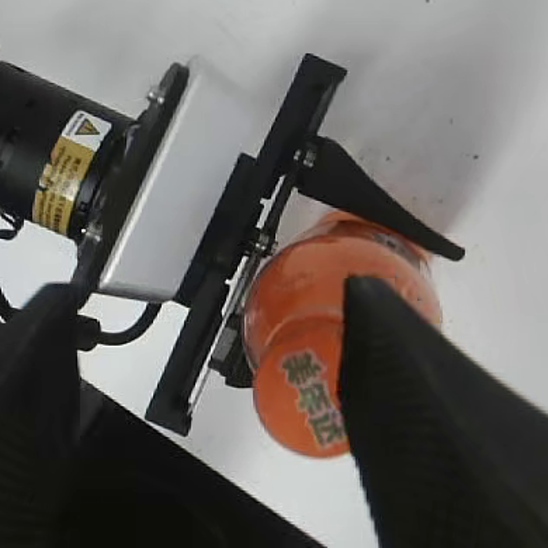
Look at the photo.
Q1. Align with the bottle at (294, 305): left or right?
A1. Right

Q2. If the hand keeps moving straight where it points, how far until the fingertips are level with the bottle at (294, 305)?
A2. Around 5.3cm

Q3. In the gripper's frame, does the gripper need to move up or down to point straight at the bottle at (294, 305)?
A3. Down

